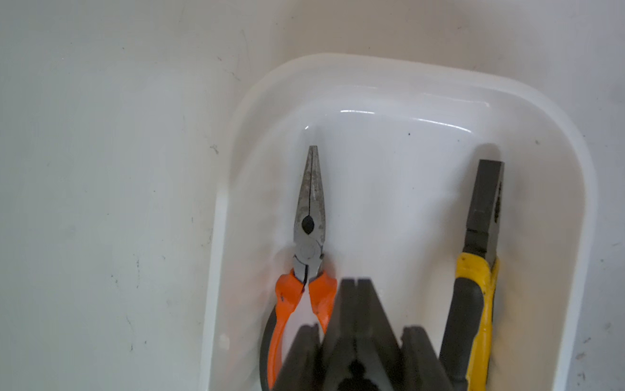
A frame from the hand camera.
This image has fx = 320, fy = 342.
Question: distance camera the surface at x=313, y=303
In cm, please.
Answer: Depth: 20 cm.

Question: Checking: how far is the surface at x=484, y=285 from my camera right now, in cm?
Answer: Close to 17 cm.

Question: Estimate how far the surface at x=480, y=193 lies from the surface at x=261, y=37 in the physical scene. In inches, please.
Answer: I get 6 in.

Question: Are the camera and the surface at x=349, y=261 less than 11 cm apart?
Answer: no

